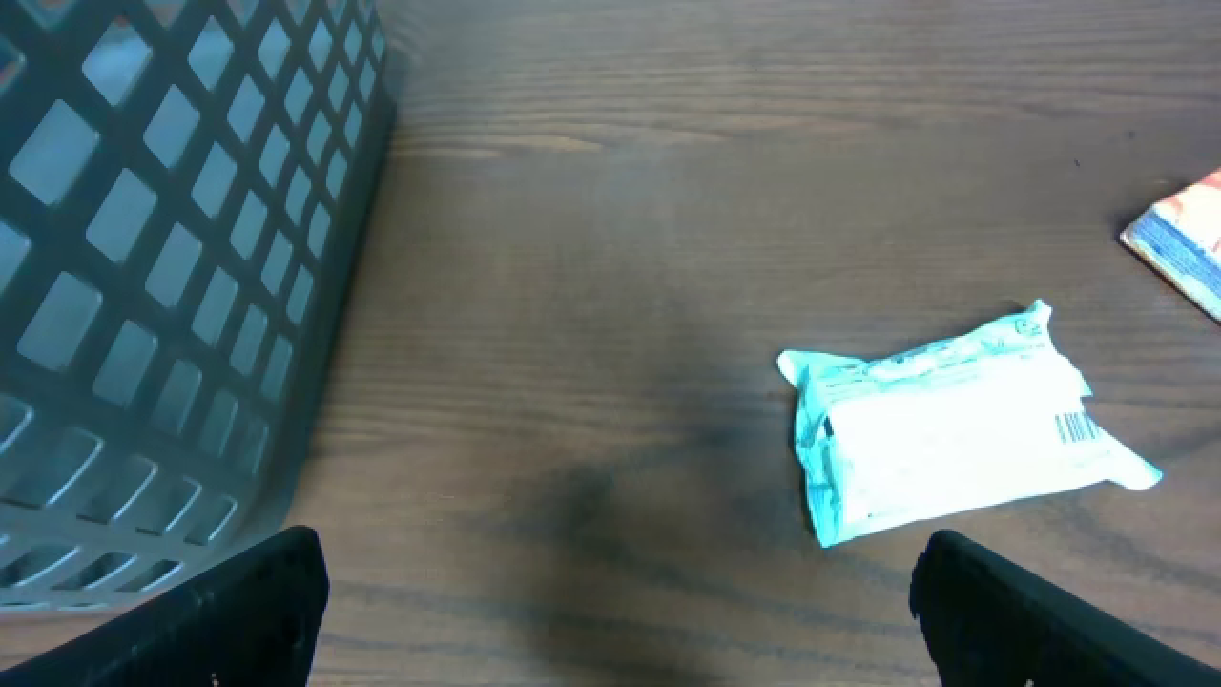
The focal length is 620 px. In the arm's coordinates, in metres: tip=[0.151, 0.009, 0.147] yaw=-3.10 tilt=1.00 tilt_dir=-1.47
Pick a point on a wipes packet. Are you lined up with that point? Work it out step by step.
Wipes packet: at (947, 428)
Spot straight below the gripper: (654, 654)
Error right in the picture ~ 0.116 m
Error up in the picture ~ 0.075 m
Picture right, in the arm's axes = (cos(yaw), sin(yaw)) = (cos(-3.10), sin(-3.10)) = (-0.999, -0.042)
Picture up, in the arm's axes = (-sin(yaw), cos(yaw)) = (0.042, -0.999)
Move = error right * picture right + error up * picture up = 0.116 * (-0.999, -0.042) + 0.075 * (0.042, -0.999) = (-0.113, -0.080) m
New position = tip + move = (0.151, 0.009) + (-0.113, -0.080) = (0.038, -0.071) m
Distance to move = sqrt((-0.113)**2 + (-0.080)**2) = 0.138 m
Lined up (within 0.02 m)? 0.138 >= 0.02, so no
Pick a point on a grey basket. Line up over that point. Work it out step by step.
Grey basket: at (197, 111)
Spot straight below the gripper: (654, 654)
Error right in the picture ~ -0.138 m
Error up in the picture ~ 0.146 m
Picture right, in the arm's axes = (cos(yaw), sin(yaw)) = (cos(-3.10), sin(-3.10)) = (-0.999, -0.042)
Picture up, in the arm's axes = (-sin(yaw), cos(yaw)) = (0.042, -0.999)
Move = error right * picture right + error up * picture up = -0.138 * (-0.999, -0.042) + 0.146 * (0.042, -0.999) = (0.144, -0.140) m
New position = tip + move = (0.151, 0.009) + (0.144, -0.140) = (0.295, -0.131) m
Distance to move = sqrt(0.144**2 + (-0.140)**2) = 0.201 m
Lined up to begin with (within 0.02 m)? 0.201 >= 0.02, so no
